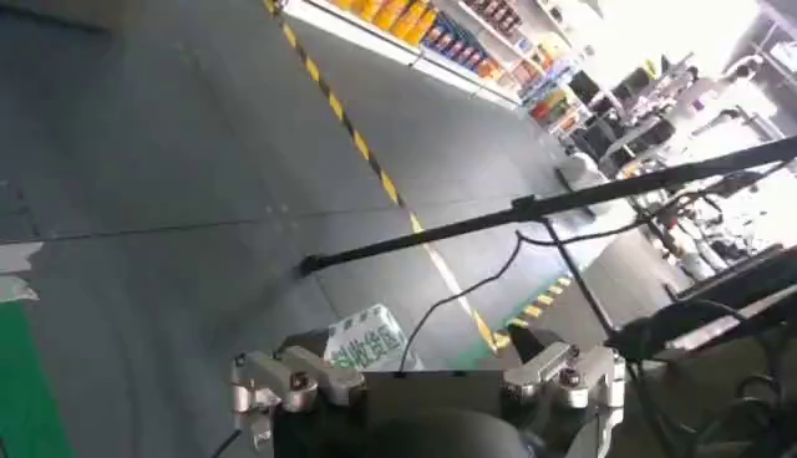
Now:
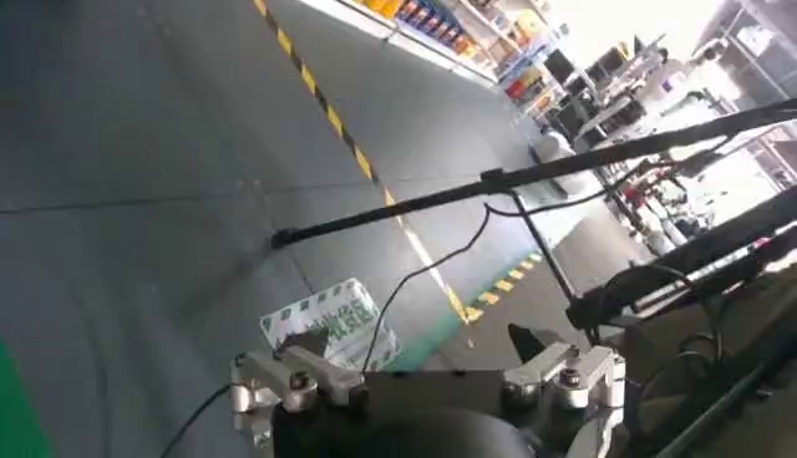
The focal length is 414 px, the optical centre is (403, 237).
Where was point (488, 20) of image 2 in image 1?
[512, 44]
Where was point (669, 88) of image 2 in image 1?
[700, 107]
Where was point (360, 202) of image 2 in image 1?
[387, 227]
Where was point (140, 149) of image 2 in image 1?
[175, 178]
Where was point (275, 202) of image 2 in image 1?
[304, 228]
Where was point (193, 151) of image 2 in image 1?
[225, 178]
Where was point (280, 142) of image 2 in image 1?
[309, 168]
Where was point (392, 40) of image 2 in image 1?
[417, 65]
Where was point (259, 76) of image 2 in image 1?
[289, 105]
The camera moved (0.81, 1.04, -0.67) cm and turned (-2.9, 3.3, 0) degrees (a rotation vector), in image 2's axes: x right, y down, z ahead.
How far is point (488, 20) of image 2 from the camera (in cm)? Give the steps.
In image 1: (512, 44)
Lens distortion: small
Corrected for the turn = (512, 44) rotated by (2.9, -3.3, 0) degrees = (489, 21)
Disparity in x = 489 - 488 = 1 px, too small to triangulate
Depth by eye: about 318.7 cm
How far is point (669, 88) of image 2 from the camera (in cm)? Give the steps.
In image 1: (700, 107)
Lens distortion: small
Corrected for the turn = (700, 107) rotated by (2.9, -3.3, 0) degrees = (670, 89)
Disparity in x = 670 - 669 = 1 px, too small to triangulate
Depth by eye: about 298.1 cm
